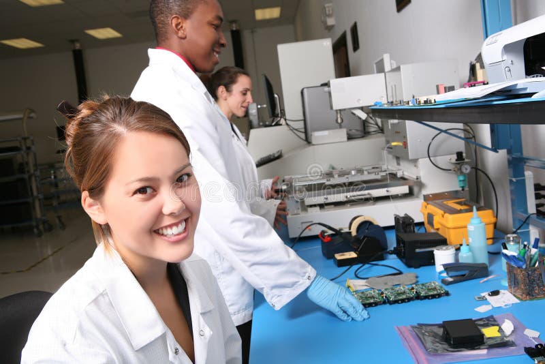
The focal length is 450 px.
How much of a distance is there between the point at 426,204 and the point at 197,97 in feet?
3.19

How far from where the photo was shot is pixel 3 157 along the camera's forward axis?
27.4ft

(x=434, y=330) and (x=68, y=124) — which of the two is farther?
(x=434, y=330)

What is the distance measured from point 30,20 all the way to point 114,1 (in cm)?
150

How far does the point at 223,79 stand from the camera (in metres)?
2.51

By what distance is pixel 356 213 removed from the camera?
1.85 metres

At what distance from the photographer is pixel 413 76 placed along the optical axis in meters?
1.80

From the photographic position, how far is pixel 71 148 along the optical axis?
0.83m

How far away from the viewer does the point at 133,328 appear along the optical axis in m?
0.73

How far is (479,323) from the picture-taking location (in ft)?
3.26

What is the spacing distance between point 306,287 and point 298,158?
4.77 ft

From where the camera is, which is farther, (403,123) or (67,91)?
(67,91)

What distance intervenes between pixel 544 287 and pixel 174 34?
1.21 meters

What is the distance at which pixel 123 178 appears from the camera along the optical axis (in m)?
0.75

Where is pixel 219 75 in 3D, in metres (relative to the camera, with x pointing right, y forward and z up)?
(-0.30, 2.55, 0.60)

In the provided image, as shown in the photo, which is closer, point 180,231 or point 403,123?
point 180,231

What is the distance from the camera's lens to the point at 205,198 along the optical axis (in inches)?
46.0

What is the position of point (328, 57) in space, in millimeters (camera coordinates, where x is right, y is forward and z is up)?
(431, 3512, 965)

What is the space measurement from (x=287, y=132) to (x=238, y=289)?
202 cm

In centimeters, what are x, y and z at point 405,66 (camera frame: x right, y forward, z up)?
(53, 181, 46)

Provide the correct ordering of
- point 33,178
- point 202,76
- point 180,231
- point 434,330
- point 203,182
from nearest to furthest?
point 180,231 → point 434,330 → point 203,182 → point 202,76 → point 33,178

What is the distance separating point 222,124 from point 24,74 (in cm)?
967

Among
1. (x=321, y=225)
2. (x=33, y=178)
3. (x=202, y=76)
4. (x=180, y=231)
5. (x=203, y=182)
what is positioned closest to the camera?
(x=180, y=231)
